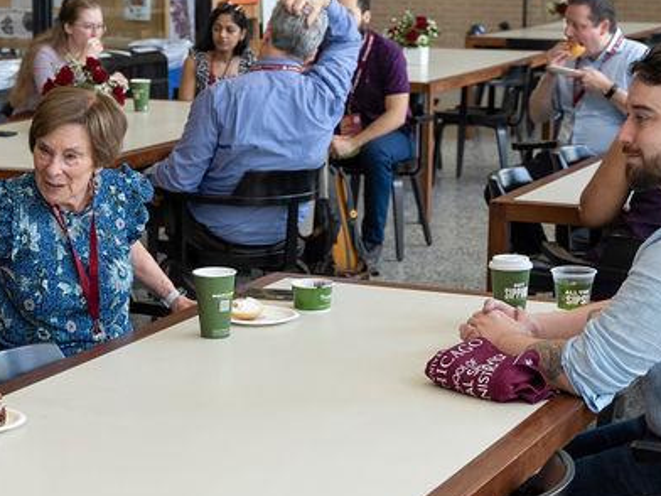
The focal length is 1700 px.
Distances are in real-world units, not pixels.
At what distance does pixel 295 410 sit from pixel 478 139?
9.97 meters

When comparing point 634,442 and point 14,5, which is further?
point 14,5

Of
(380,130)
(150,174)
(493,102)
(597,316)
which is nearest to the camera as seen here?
(597,316)

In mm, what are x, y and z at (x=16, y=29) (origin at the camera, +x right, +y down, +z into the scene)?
(-1856, -1287, 10060)

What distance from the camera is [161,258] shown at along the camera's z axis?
6.63 meters

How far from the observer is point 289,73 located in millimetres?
5834

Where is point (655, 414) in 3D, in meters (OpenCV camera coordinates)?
(0.62, 0.32, 3.23)

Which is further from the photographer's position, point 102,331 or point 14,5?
point 14,5

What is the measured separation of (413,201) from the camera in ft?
32.7

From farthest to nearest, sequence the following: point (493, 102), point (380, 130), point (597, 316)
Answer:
point (493, 102)
point (380, 130)
point (597, 316)

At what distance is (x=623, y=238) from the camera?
4882 mm

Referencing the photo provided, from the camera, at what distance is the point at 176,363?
3.28m

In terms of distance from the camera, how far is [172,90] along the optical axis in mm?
11549

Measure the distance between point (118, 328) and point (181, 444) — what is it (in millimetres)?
1285

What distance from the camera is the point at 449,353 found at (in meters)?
3.15

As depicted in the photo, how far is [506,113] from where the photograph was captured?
10173 millimetres

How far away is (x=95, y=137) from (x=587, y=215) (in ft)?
5.65

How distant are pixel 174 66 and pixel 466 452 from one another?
892 centimetres

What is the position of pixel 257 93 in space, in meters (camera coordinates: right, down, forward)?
(-0.25, -0.52, 5.77)

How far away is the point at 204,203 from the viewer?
581 centimetres

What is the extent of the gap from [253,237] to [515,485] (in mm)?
3230

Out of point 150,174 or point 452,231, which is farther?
point 452,231

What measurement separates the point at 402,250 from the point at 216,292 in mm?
4800
